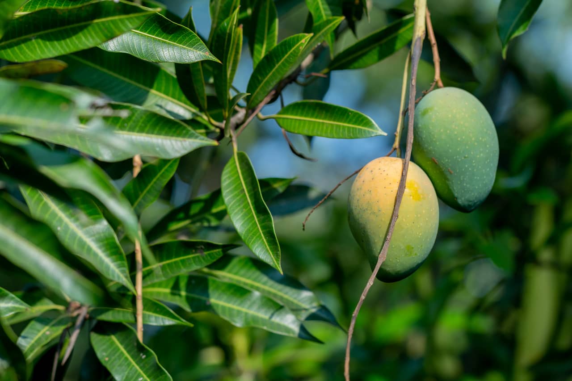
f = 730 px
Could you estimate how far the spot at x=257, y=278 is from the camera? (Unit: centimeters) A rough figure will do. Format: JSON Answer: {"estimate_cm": 71}
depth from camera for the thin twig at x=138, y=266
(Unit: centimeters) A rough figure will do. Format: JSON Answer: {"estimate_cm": 64}
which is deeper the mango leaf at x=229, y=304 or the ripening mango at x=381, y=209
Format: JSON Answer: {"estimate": "mango leaf"}
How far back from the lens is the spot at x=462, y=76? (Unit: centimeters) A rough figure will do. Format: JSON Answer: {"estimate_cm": 79}
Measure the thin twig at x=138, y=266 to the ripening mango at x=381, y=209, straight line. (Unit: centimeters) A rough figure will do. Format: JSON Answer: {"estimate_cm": 22}
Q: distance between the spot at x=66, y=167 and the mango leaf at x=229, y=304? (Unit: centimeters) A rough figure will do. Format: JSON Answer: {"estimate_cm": 27}
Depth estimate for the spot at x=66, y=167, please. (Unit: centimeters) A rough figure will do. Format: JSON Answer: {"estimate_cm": 45}
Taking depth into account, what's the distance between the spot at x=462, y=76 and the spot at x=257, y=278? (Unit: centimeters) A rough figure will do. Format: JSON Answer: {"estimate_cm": 32}
